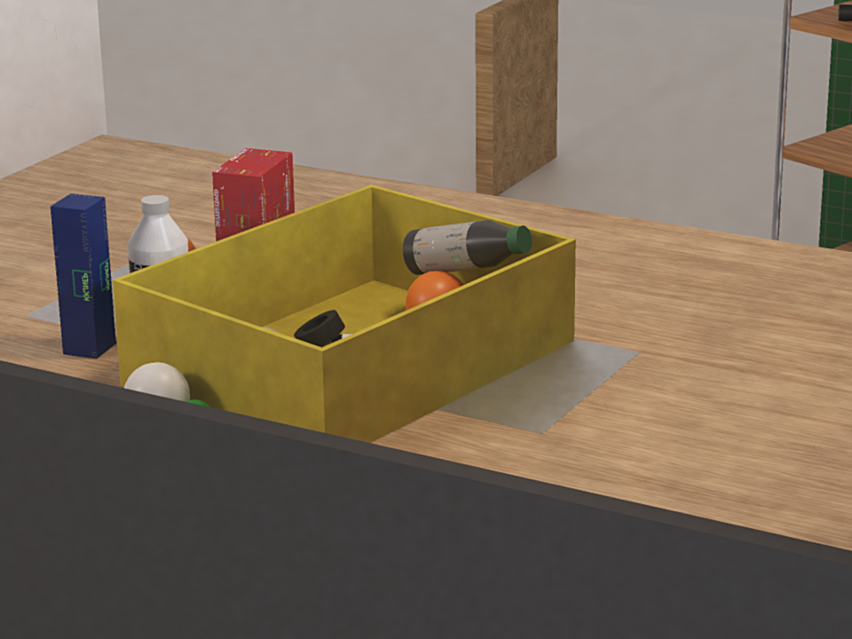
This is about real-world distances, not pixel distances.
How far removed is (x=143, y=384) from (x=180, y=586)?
42.1cm

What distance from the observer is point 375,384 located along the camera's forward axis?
202.1cm

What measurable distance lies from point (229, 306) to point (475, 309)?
0.306m

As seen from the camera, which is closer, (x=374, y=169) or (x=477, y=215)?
(x=477, y=215)

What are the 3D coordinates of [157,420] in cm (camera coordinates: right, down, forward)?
(-21.0, 7.9, 160.5)

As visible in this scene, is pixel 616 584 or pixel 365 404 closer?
pixel 616 584

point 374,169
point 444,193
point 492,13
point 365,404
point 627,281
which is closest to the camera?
point 365,404

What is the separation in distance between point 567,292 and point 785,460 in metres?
0.357

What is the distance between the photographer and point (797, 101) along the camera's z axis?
18.912ft

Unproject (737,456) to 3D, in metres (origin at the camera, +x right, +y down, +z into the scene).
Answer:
(0.303, 0.134, 1.998)

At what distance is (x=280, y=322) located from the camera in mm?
2325

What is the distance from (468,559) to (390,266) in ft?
3.109

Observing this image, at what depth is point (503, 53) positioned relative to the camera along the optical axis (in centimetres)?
492.3

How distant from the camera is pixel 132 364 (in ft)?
7.052

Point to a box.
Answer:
[83,275]

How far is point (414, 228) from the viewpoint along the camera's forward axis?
93.46 inches

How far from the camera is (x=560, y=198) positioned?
16.443 ft

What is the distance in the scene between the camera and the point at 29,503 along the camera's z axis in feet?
5.594
